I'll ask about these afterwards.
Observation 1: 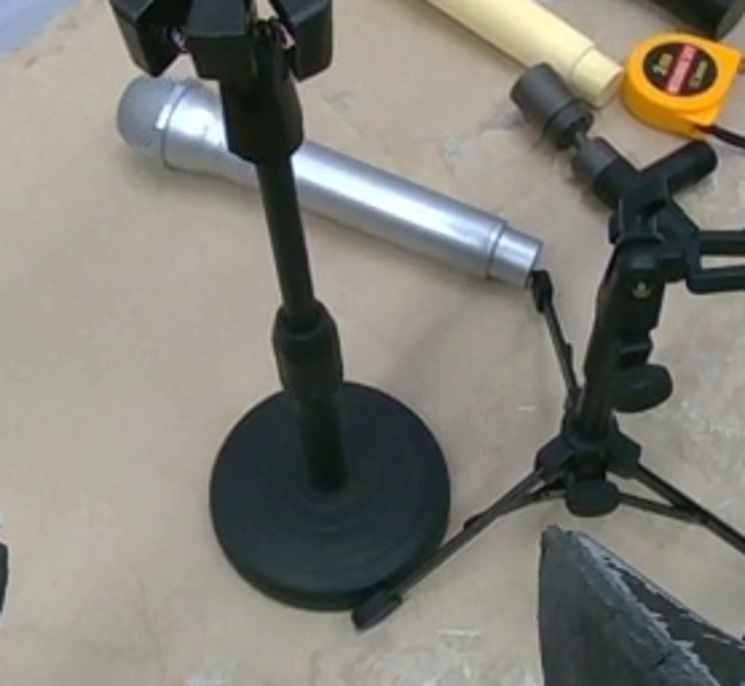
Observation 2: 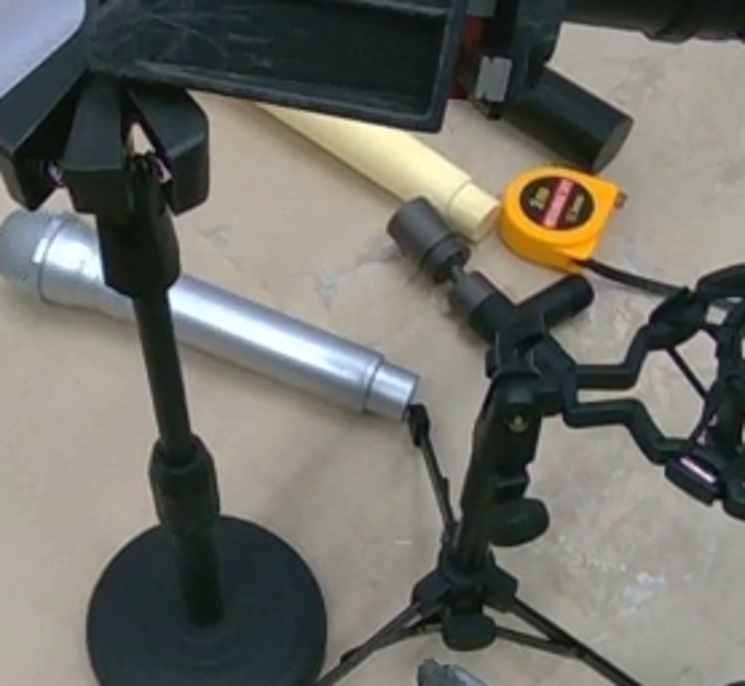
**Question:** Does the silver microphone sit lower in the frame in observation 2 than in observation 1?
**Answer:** yes

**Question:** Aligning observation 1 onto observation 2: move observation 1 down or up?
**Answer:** down

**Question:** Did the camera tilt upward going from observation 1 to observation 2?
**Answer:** yes

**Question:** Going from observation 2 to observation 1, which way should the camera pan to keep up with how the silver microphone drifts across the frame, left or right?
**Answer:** right

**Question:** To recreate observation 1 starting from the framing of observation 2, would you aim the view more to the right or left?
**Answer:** left

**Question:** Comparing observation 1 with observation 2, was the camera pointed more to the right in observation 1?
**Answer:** no

